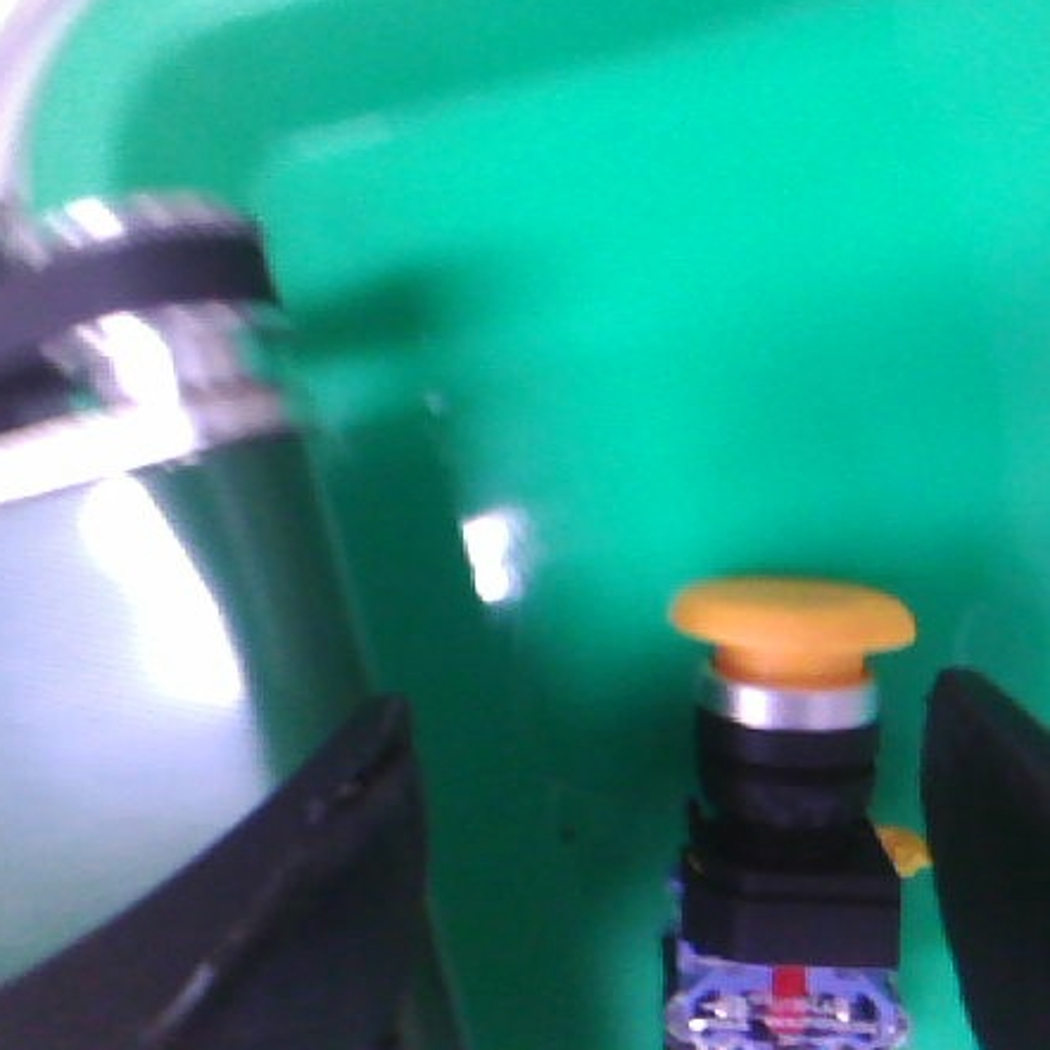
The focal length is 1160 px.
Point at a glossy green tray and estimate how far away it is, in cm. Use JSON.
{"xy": [963, 262], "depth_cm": 20.6}
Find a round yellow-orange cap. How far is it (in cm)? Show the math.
Location: (782, 630)
Endpoints: (685, 633), (915, 633)
Span in pixels = 915 − 685 = 230 px
Real span ≈ 3.4 cm
Depth = focal length × real span / span in pixels = 1160 × 3.4 / 230 = 17.1 cm
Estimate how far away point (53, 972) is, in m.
0.07
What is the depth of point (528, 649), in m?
0.20
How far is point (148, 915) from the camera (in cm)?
7.7
